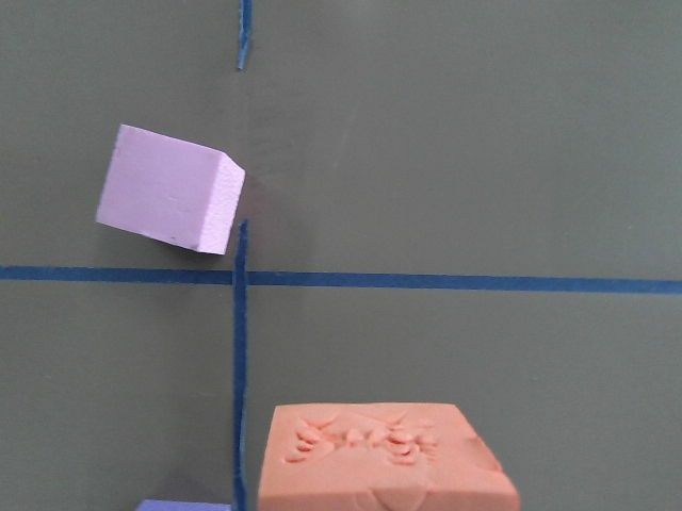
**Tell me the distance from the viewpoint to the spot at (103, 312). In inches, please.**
About 13.4 inches

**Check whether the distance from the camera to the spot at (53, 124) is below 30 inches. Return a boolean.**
True

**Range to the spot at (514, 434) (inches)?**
About 13.2 inches

